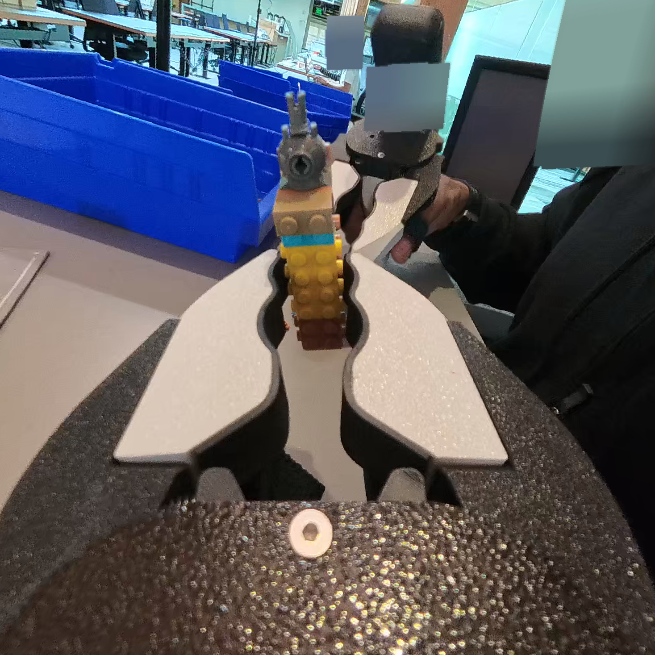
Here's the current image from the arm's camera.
**Question:** Which is farther out, the point at 245,364 or the lego build located at 314,286?
**Answer:** the lego build located at 314,286

**Question:** depth from camera for the point at 295,278
Answer in cm.
**Answer:** about 11.7 cm

**Question:** Am I right that the point at 456,524 is closer to the camera than the point at 169,106, or not?
**Answer:** yes

